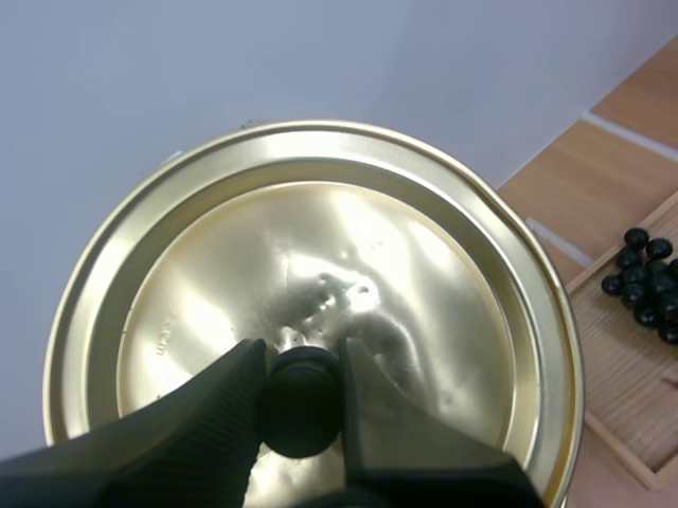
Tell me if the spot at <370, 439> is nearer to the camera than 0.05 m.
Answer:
No.
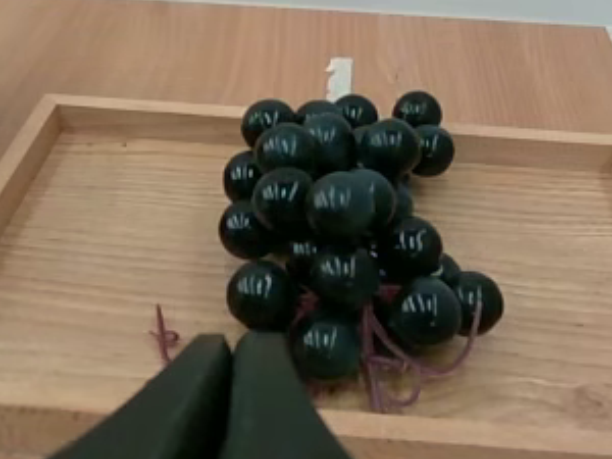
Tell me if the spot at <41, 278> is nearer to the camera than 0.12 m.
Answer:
No.
